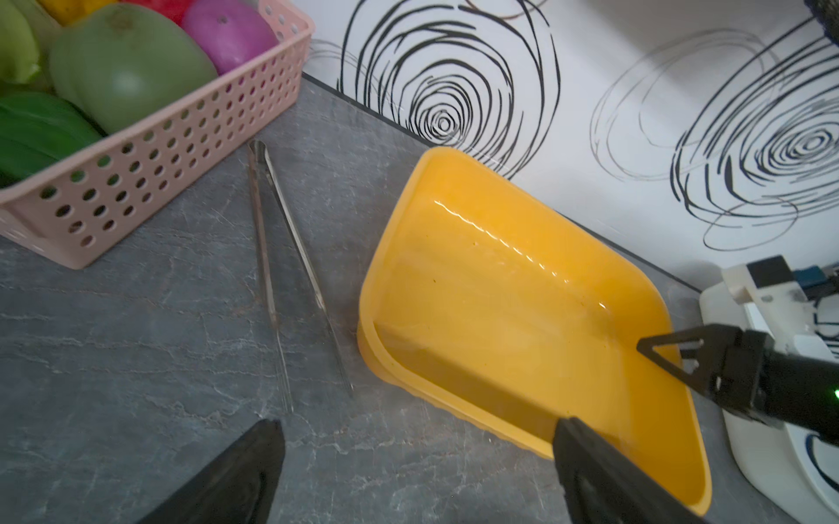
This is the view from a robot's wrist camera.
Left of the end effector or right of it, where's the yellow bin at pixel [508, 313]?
Right.

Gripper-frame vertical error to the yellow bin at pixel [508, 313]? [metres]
Down: 0.114 meters.

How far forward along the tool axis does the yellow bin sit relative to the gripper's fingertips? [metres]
0.218 meters.

